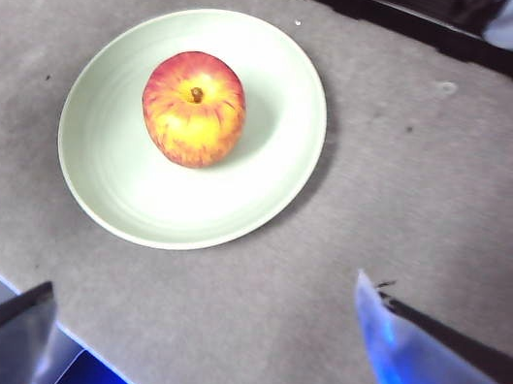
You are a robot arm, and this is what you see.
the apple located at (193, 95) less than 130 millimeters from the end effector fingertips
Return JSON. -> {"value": false}
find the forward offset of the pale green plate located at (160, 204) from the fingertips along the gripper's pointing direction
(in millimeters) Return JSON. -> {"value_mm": 186}
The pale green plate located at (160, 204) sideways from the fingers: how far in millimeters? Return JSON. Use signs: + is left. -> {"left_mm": 36}
